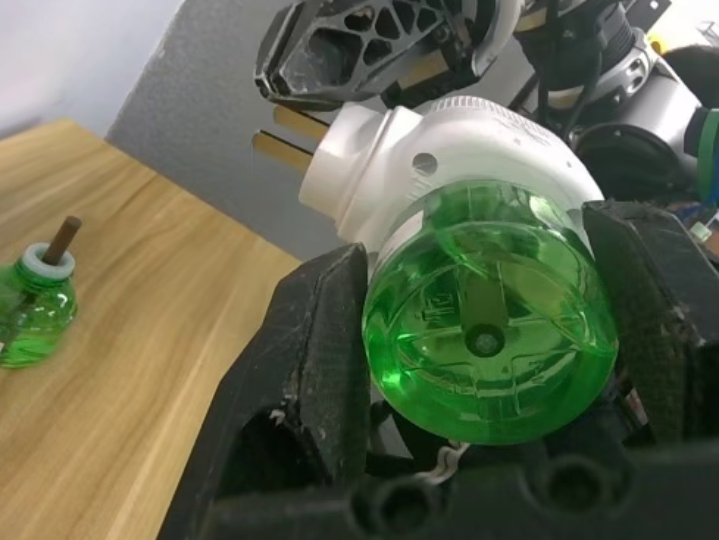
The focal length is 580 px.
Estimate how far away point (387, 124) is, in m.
0.13
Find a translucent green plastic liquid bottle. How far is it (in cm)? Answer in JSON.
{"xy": [491, 336], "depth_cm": 9.8}
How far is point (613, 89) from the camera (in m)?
0.30
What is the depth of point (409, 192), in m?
0.12
